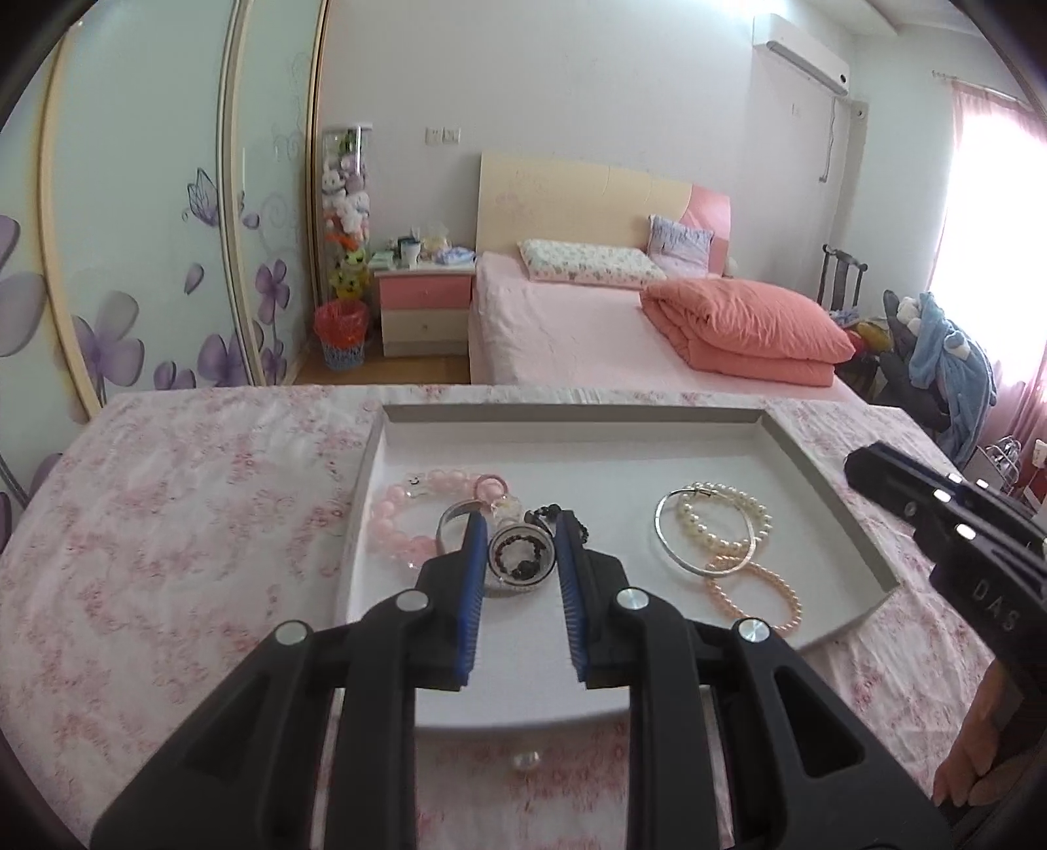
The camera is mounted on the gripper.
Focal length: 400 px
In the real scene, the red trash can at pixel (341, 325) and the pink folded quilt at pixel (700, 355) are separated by 1.48m, point to point.
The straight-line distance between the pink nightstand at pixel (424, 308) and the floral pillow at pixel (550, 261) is 0.62m.
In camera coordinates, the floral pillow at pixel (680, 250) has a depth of 1.90m.
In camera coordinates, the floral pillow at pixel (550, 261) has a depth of 1.62m.
